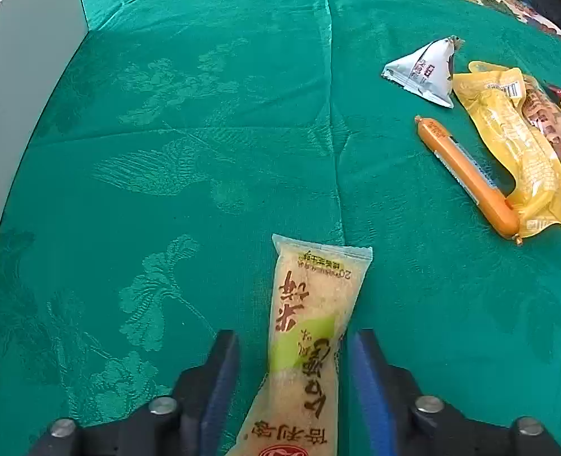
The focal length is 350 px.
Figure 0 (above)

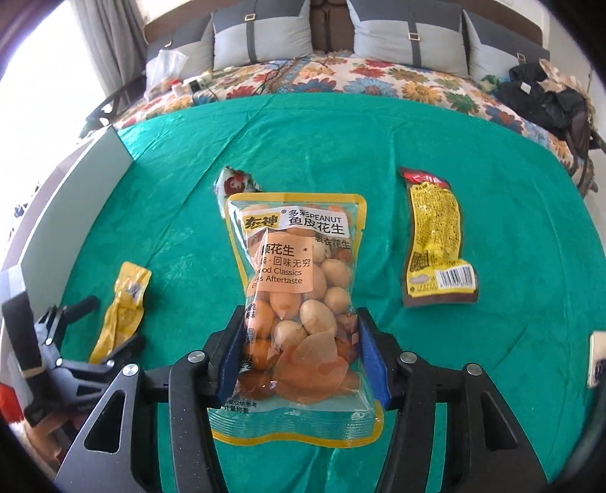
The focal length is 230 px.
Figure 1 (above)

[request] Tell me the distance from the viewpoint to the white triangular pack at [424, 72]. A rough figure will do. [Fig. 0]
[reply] The distance between the camera and the white triangular pack at [424, 72] comes out to 0.21 m.
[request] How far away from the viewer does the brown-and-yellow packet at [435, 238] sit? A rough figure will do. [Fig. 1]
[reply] The picture puts the brown-and-yellow packet at [435, 238] at a depth of 0.17 m.
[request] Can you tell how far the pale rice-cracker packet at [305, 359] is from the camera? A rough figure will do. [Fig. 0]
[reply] The pale rice-cracker packet at [305, 359] is at a depth of 0.11 m.
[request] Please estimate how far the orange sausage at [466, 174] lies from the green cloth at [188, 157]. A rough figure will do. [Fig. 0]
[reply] Straight-line distance, the orange sausage at [466, 174] to the green cloth at [188, 157]: 0.15 m.
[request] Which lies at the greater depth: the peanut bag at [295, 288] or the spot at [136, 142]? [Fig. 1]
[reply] Checking the peanut bag at [295, 288] against the spot at [136, 142], the farther from the camera turns out to be the spot at [136, 142].
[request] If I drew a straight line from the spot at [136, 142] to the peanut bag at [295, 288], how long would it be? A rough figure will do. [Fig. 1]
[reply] The distance separating the spot at [136, 142] and the peanut bag at [295, 288] is roughly 0.57 m.
